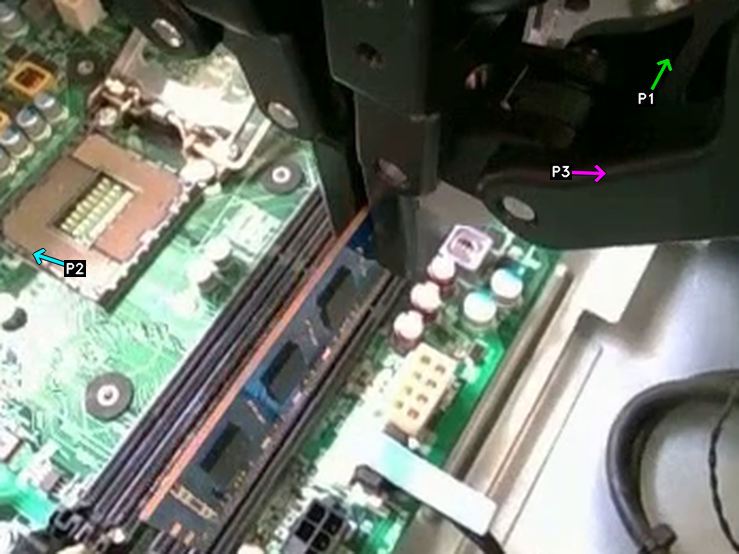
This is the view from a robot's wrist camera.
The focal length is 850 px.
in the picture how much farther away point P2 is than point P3 14 cm
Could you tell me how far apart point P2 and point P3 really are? 18 cm
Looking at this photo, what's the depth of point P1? 10 cm
